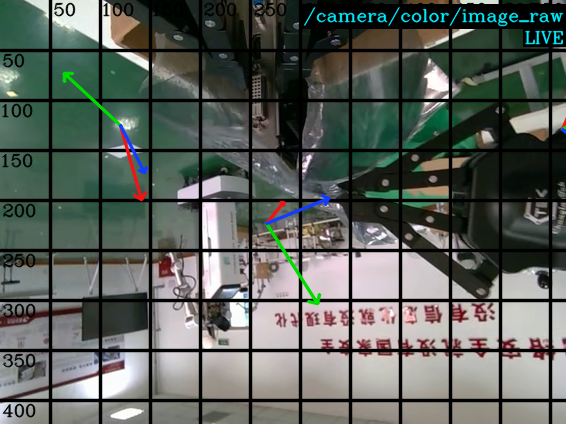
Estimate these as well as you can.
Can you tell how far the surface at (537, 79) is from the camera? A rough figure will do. 2.2 m
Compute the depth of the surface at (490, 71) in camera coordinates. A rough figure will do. 2.1 m
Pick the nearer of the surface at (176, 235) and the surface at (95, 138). the surface at (95, 138)
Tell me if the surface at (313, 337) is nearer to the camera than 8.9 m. yep
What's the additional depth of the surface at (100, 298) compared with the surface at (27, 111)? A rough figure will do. 4.6 m
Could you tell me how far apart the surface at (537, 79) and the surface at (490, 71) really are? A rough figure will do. 0.4 m
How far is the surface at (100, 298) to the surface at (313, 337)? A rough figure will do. 4.1 m
